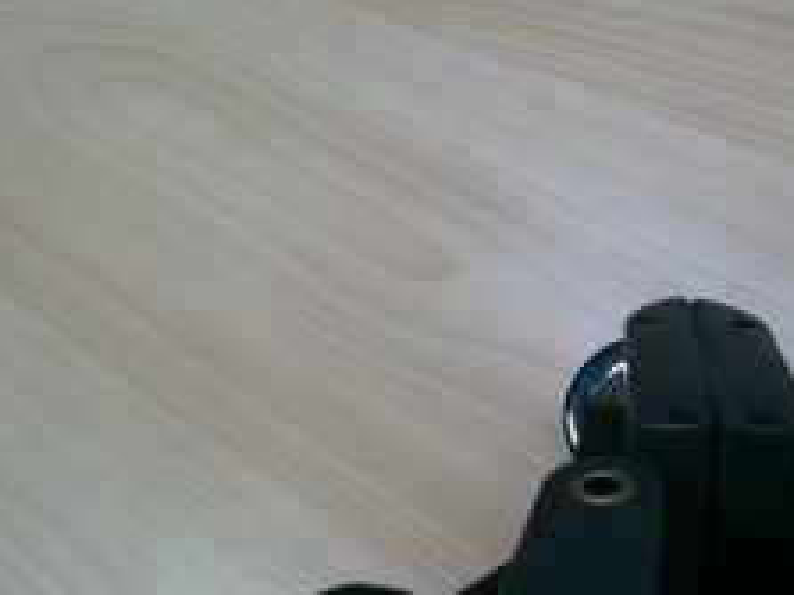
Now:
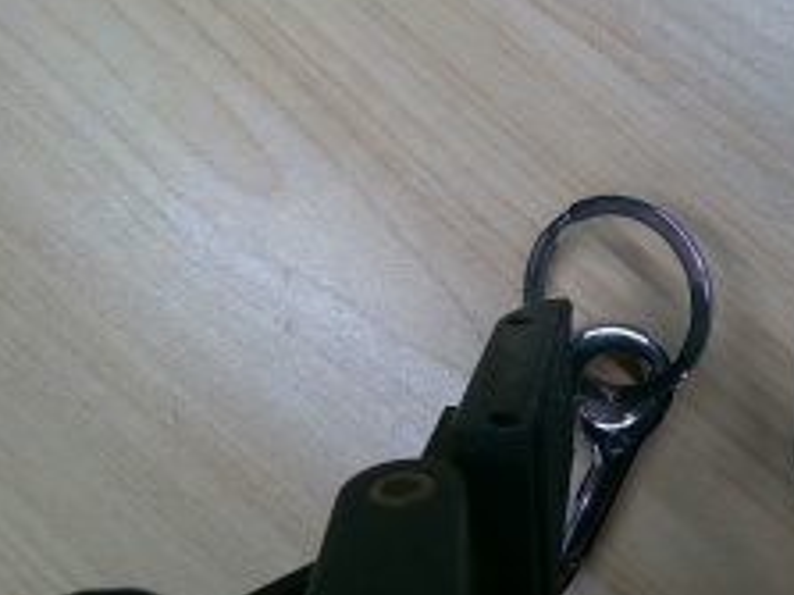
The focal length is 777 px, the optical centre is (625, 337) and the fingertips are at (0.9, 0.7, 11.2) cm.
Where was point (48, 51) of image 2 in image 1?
[245, 208]
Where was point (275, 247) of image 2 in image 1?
[455, 323]
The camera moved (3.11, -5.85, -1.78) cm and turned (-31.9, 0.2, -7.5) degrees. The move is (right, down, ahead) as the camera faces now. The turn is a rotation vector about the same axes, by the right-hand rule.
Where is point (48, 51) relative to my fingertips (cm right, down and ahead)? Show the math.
Match in image 1: (245, 208)
Lens distortion: small
Corrected for the turn = (245, 208) rotated by (31.9, -0.2, 7.5) degrees = (173, -423)
Shift in y = -423 − 51 = -474 px
Pixels from centre = -423 − 337 = -760 px
Depth = (focal length × move down − pixels from centre × move ahead) ÷ shift = (777 × (-5.85) − (-760) × (-1.78)) ÷ (-474) = (-4545.45 − 1352.8) ÷ (-474) = -5898.25 ÷ (-474) = 12.4 cm
Right of the camera = (x − centre x) × depth ÷ focal length = (48 − 625) × 12.4 ÷ 777 = -9.2 cm
Down from the camera = (y − centre y) × depth ÷ focal length = (51 − 337) × 12.4 ÷ 777 = -4.6 cm
From the fingertips = (right, down, depth) − fingertips = (-9.2, -4.6, 12.4) − (0.9, 0.7, 11.2) = (-10.1, -5.3, 1.2) cm
Would closing now pinch that exact spot? no
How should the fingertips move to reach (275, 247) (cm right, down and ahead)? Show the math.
Match in image 1: (455, 323)
Lens distortion: small
Corrected for the turn = (455, 323) rotated by (31.9, -0.2, 7.5) degrees = (454, -195)
Shift in y = -195 − 247 = -442 px
Pixels from centre = -195 − 337 = -532 px
Depth = (focal length × move down − pixels from centre × move ahead) ÷ shift = (777 × (-5.85) − (-532) × (-1.78)) ÷ (-442) = (-4545.45 − 946.96) ÷ (-442) = -5492.41 ÷ (-442) = 12.4 cm
Right of the camera = (x − centre x) × depth ÷ focal length = (275 − 625) × 12.4 ÷ 777 = -5.6 cm
Down from the camera = (y − centre y) × depth ÷ focal length = (247 − 337) × 12.4 ÷ 777 = -1.4 cm
From the fingertips = (right, down, depth) − fingertips = (-5.6, -1.4, 12.4) − (0.9, 0.7, 11.2) = (-6.5, -2.1, 1.2) cm
Would closing now pinch that exact spot? no
